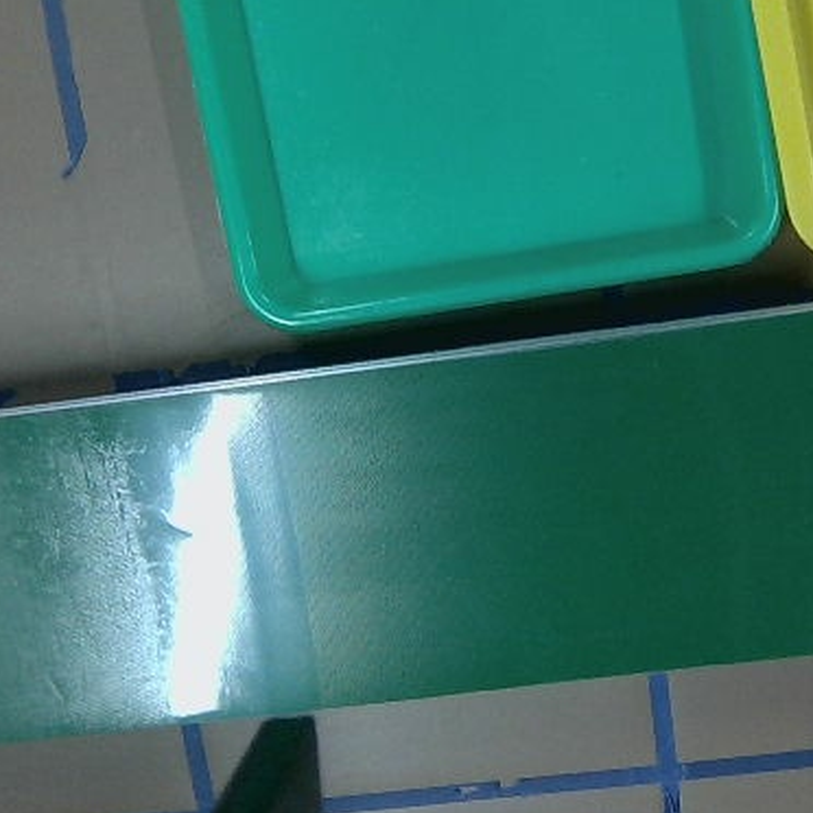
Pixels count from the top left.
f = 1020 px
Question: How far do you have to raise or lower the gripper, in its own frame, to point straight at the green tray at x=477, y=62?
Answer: 16.3 centimetres up

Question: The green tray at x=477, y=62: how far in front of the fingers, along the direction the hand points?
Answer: 32.7 centimetres

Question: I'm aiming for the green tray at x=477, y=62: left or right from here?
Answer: Left

